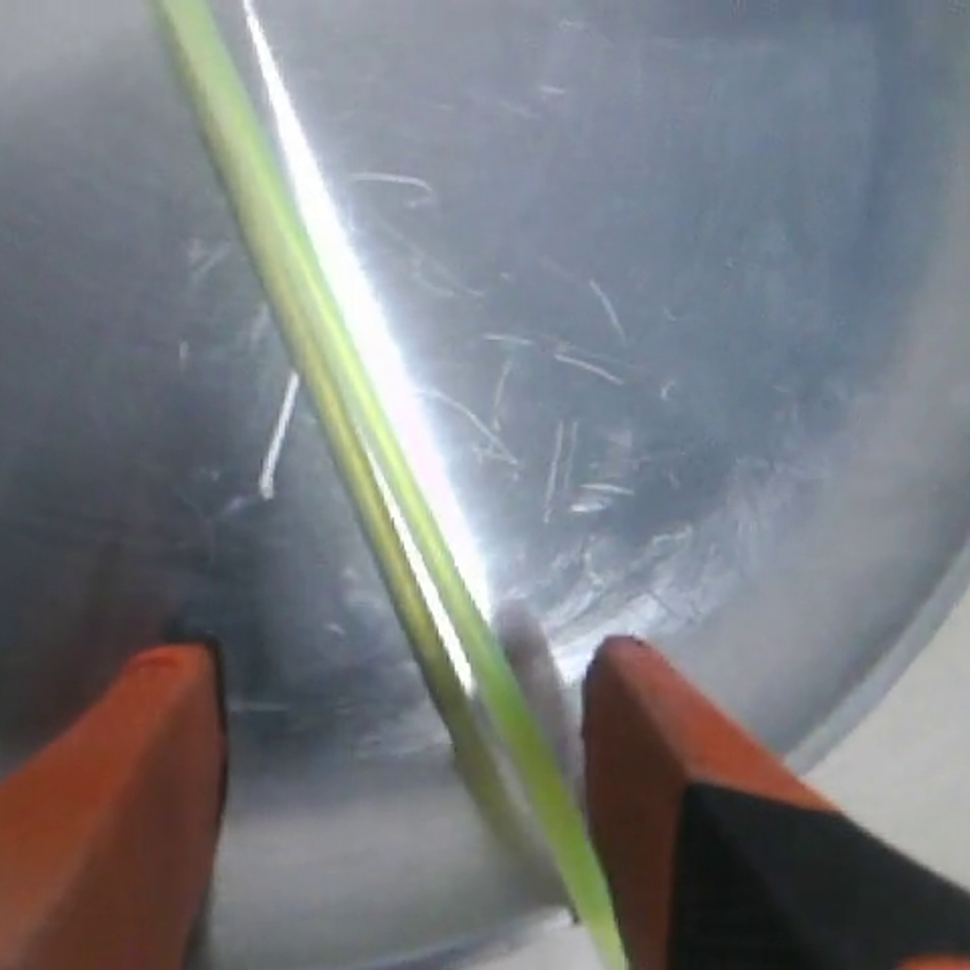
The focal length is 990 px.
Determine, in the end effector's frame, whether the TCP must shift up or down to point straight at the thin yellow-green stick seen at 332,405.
Up.
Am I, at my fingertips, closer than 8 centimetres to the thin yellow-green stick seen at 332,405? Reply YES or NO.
YES.
